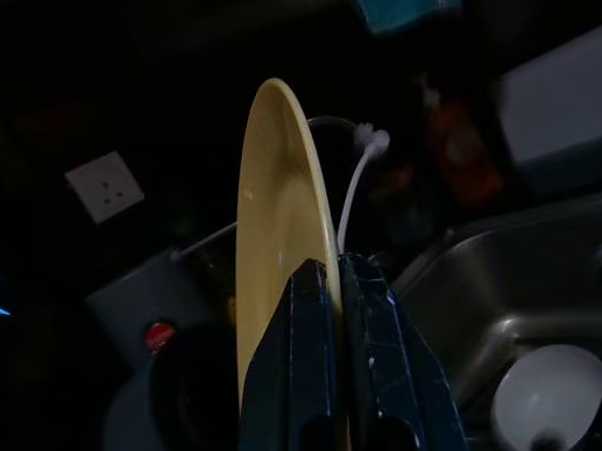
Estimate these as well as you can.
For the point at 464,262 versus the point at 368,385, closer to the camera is the point at 368,385.
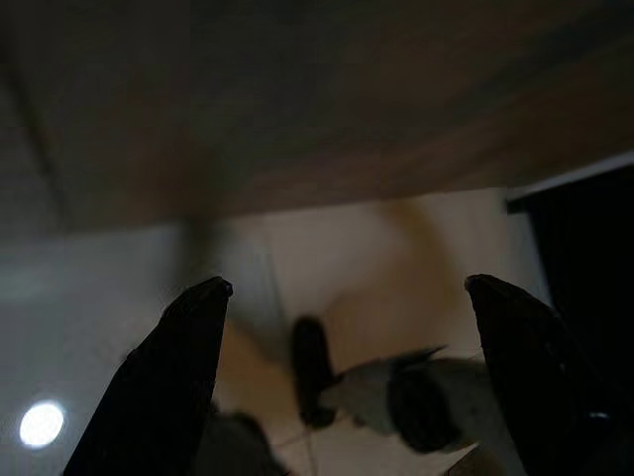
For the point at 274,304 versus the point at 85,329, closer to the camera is the point at 85,329.
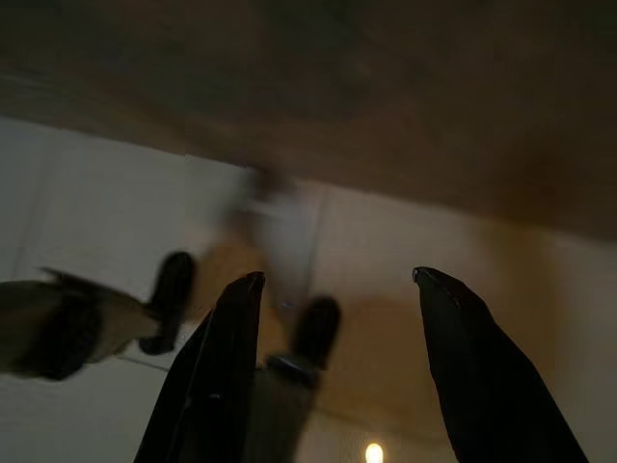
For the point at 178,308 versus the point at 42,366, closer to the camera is the point at 42,366.
